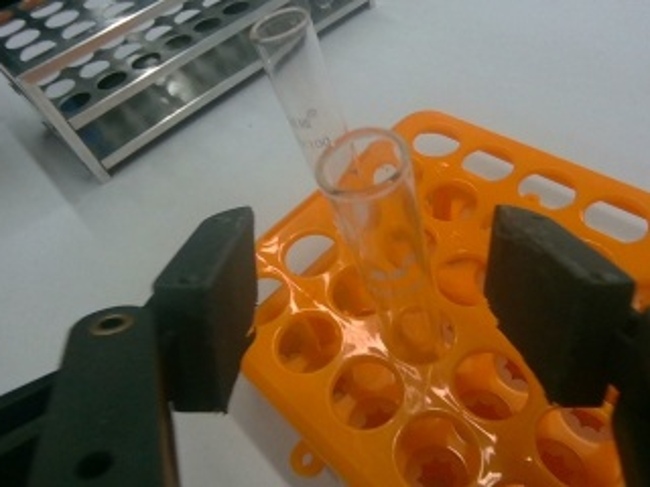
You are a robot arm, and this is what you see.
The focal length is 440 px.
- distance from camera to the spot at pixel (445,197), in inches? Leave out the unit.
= 6.0
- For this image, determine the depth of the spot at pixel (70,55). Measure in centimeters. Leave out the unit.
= 22.4
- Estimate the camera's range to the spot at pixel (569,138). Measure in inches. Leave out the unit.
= 8.6
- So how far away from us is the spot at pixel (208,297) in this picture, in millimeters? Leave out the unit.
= 70
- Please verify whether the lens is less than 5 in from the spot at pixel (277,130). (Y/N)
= N
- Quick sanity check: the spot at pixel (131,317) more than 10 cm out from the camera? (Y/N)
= N
